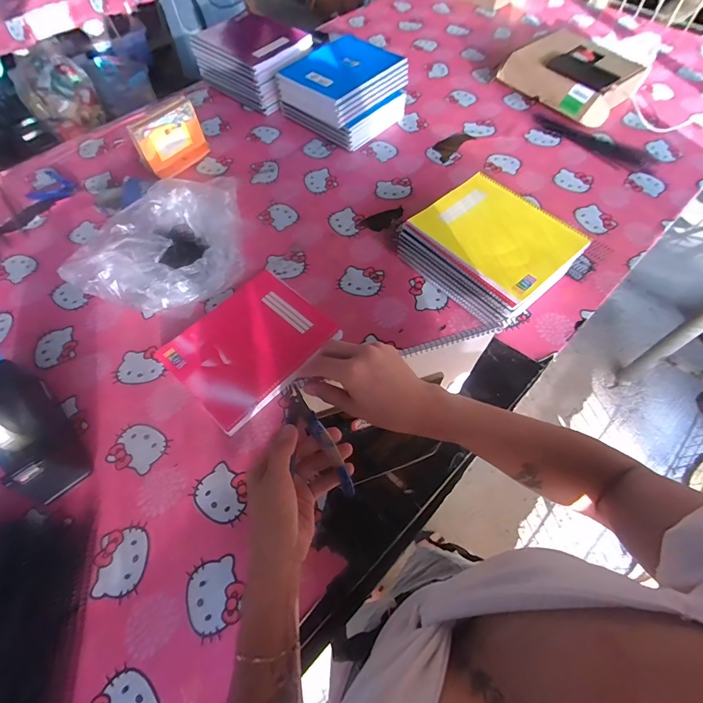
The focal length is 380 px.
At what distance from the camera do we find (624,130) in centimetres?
100.9

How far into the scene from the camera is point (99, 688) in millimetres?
457

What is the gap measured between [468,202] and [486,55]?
777 mm

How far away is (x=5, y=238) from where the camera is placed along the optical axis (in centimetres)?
84.7

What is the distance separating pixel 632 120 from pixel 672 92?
232 mm

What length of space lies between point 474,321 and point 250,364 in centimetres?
40.5

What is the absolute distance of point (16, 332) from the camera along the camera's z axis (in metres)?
0.724

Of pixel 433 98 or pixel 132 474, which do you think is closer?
pixel 132 474

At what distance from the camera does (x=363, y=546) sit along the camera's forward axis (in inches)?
21.08

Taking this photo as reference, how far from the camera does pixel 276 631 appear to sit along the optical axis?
314 millimetres

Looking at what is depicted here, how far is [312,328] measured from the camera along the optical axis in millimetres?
674

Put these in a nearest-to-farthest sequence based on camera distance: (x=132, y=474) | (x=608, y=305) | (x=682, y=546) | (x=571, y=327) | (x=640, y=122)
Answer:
(x=682, y=546) → (x=132, y=474) → (x=571, y=327) → (x=640, y=122) → (x=608, y=305)

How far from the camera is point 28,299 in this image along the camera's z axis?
0.762 m

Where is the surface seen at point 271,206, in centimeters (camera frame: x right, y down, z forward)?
(-18.3, -33.1, 87.6)

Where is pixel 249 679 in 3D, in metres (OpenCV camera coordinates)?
(-0.081, 0.260, 0.304)

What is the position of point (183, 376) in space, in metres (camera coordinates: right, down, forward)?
(-0.282, 0.042, 0.643)

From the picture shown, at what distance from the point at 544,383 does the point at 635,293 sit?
0.747 meters

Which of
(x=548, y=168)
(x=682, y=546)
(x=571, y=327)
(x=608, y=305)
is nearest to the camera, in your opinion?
(x=682, y=546)

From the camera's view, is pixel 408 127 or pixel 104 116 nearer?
pixel 408 127

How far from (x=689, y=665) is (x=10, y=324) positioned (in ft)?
3.294

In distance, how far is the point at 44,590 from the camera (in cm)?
50.7

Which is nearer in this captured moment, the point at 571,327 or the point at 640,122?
the point at 571,327

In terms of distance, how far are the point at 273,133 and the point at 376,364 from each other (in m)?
0.905
